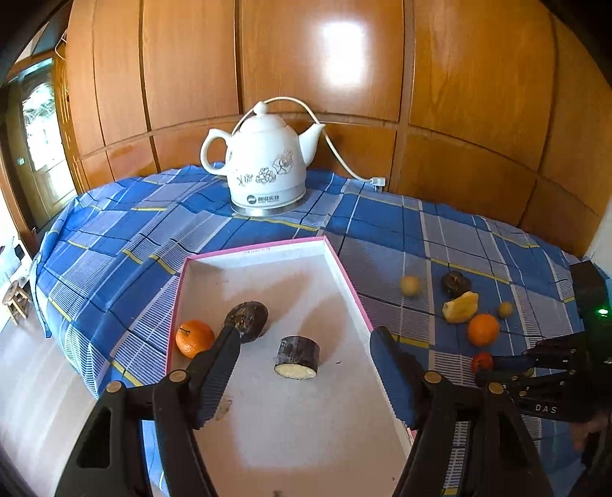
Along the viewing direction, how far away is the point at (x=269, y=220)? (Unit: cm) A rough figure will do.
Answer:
40 cm
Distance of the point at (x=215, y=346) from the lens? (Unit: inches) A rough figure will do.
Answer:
4 in
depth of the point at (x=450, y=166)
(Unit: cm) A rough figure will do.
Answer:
43 cm
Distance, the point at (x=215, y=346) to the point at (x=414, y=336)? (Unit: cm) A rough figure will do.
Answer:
22 cm
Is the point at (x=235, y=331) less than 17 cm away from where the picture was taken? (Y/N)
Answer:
Y
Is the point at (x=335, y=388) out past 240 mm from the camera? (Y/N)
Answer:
N
